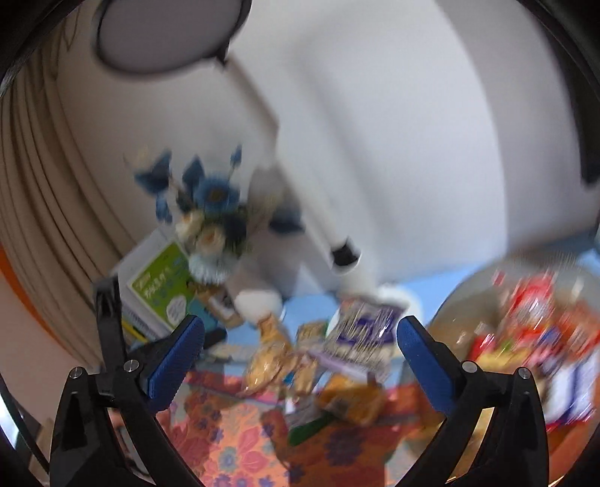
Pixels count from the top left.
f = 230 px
Operator: Compare the depth of point x=154, y=214 and point x=428, y=141; which is closer to the camera?
Robot: Going with point x=428, y=141.
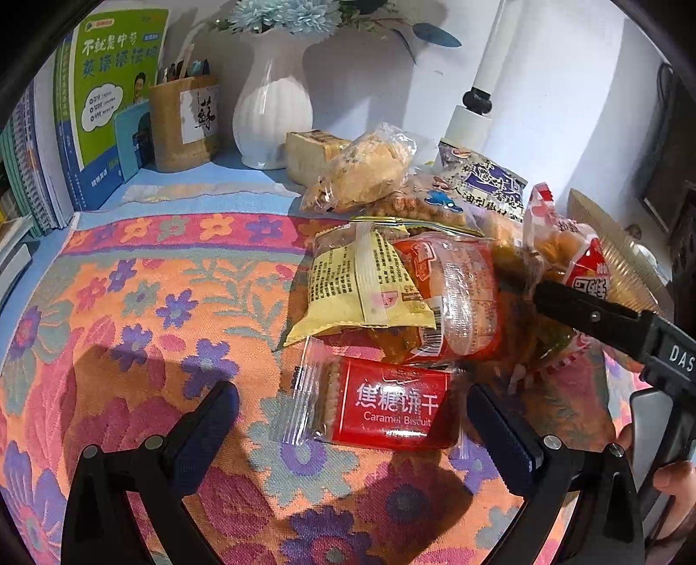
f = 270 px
Operator: Compare the depth of point x=157, y=123 and point x=241, y=87; which is closer to the camera?
Robot: Going with point x=157, y=123.
